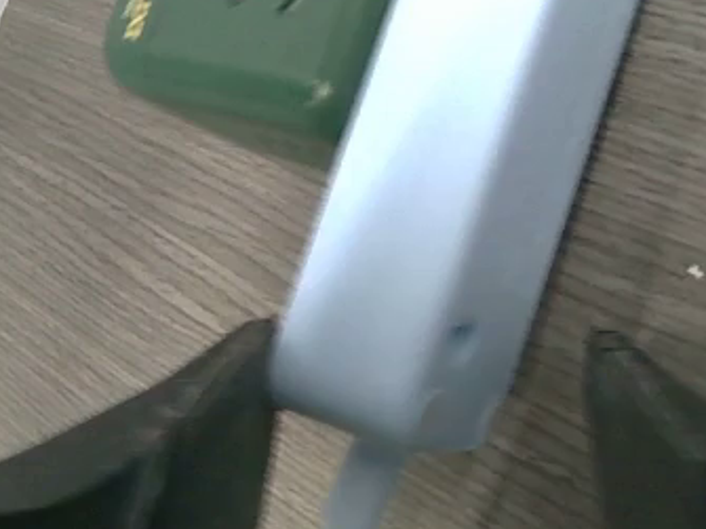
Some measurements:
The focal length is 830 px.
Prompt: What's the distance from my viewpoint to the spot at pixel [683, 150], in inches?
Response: 6.1

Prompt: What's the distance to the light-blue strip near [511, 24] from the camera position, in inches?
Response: 4.7

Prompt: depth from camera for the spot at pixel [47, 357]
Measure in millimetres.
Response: 251

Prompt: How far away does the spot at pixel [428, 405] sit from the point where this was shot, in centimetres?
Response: 12.3

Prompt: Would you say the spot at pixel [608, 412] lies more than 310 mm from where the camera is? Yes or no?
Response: no

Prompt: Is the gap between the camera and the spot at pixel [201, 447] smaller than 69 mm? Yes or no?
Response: no

